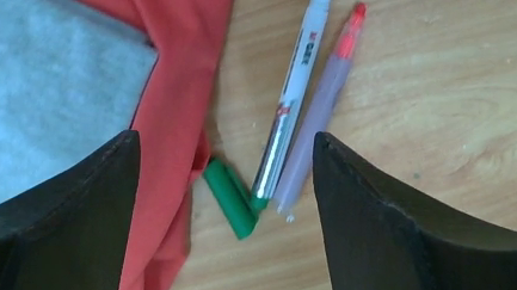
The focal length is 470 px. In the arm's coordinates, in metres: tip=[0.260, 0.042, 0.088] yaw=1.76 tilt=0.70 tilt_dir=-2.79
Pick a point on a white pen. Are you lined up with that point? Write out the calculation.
White pen: at (317, 14)
Where the gripper would land if lowered straight down: (238, 92)
Gap right in the picture ≈ 0.036 m
Gap up in the picture ≈ 0.038 m
Picture right, in the arm's axes = (cos(yaw), sin(yaw)) = (cos(1.76), sin(1.76)) = (-0.188, 0.982)
Picture up, in the arm's axes = (-sin(yaw), cos(yaw)) = (-0.982, -0.188)
Move = gap right · picture right + gap up · picture up = 0.036 · (-0.188, 0.982) + 0.038 · (-0.982, -0.188) = (-0.044, 0.028) m
Goal = tip + move = (0.260, 0.042) + (-0.044, 0.028) = (0.216, 0.070) m
Distance to move = √((-0.044)² + 0.028²) = 0.052 m
Lined up (within 0.02 m)? 0.052 ≥ 0.02, so no
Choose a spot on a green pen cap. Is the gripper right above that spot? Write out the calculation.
Green pen cap: at (228, 190)
Where the gripper would land if lowered straight down: (238, 92)
Gap right in the picture ≈ -0.004 m
Gap up in the picture ≈ -0.047 m
Picture right, in the arm's axes = (cos(yaw), sin(yaw)) = (cos(1.76), sin(1.76)) = (-0.188, 0.982)
Picture up, in the arm's axes = (-sin(yaw), cos(yaw)) = (-0.982, -0.188)
Move = gap right · picture right + gap up · picture up = -0.004 · (-0.188, 0.982) + (-0.047) · (-0.982, -0.188) = (0.047, 0.005) m
Goal = tip + move = (0.260, 0.042) + (0.047, 0.005) = (0.307, 0.047) m
Distance to move = √(0.047² + 0.005²) = 0.047 m
Lined up (within 0.02 m)? 0.047 ≥ 0.02, so no
